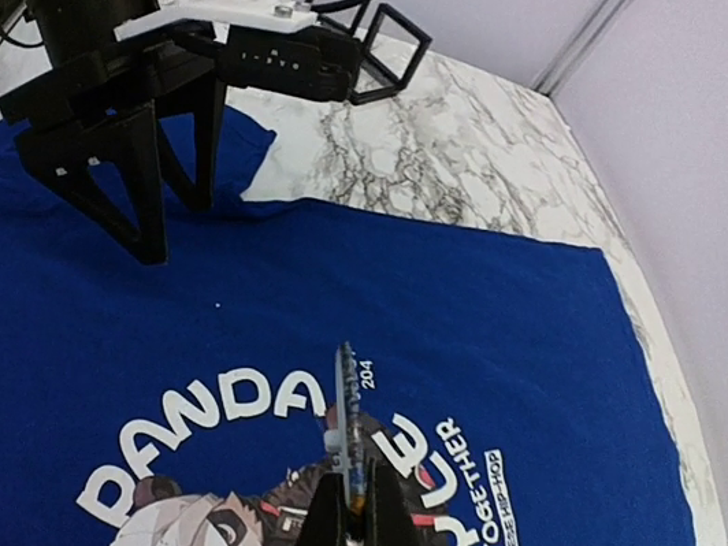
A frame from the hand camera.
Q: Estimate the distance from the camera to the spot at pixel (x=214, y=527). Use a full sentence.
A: From the viewpoint of this photo, the spot at pixel (x=214, y=527) is 195 millimetres away.
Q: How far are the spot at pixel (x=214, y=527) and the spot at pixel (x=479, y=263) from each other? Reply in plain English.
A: Straight-line distance, the spot at pixel (x=214, y=527) to the spot at pixel (x=479, y=263): 277 millimetres.
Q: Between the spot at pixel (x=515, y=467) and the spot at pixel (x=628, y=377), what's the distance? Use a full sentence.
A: A straight line from the spot at pixel (x=515, y=467) to the spot at pixel (x=628, y=377) would be 181 millimetres long.
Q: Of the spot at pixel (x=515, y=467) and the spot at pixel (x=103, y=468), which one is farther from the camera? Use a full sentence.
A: Seen from the camera, of the spot at pixel (x=103, y=468) and the spot at pixel (x=515, y=467) the further one is the spot at pixel (x=515, y=467).
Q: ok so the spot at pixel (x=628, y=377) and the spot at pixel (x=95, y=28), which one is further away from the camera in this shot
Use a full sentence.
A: Between the spot at pixel (x=95, y=28) and the spot at pixel (x=628, y=377), the one that lies farther from the camera is the spot at pixel (x=628, y=377).
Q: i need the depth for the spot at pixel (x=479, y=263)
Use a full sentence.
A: The spot at pixel (x=479, y=263) has a depth from the camera of 377 millimetres.
